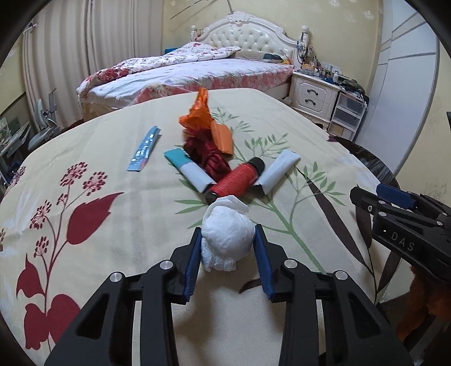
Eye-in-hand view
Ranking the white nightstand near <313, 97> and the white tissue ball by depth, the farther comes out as the white nightstand.
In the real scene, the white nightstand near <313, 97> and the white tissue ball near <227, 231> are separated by 1.936 m, point to point.
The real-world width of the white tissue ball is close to 0.031 m.
